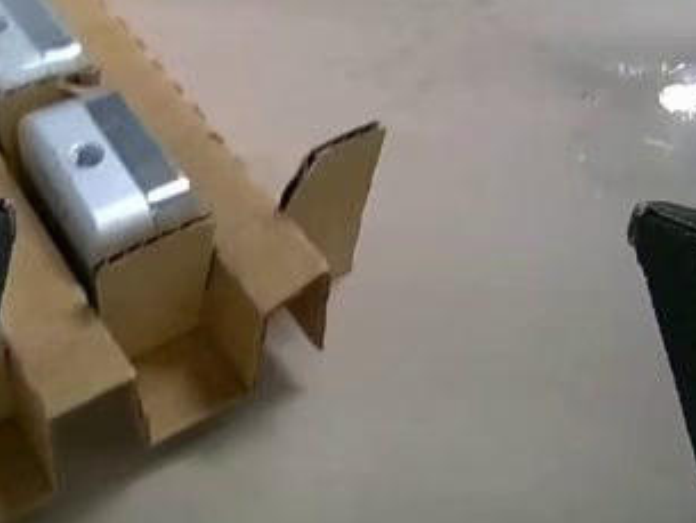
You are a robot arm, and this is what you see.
The spot at column 295, row 282 nearer to the lens than the spot at column 468, row 23? -> Yes.
Need depth of the spot at column 245, row 327 from the camera. Give it in centimeters. -> 17.8 cm.
How far does the spot at column 300, row 85 lie from the point of view of this shot in centimeters? -> 26.5 cm.
the spot at column 391, row 250 vs the spot at column 434, row 99, which is further away -> The spot at column 434, row 99.
distance from camera to the spot at column 259, row 69 in centimeters? -> 26.8 cm.
Could you tell me how far apart the spot at column 434, row 99 and the spot at column 300, row 85 really are in centimeters? -> 4.0 cm.
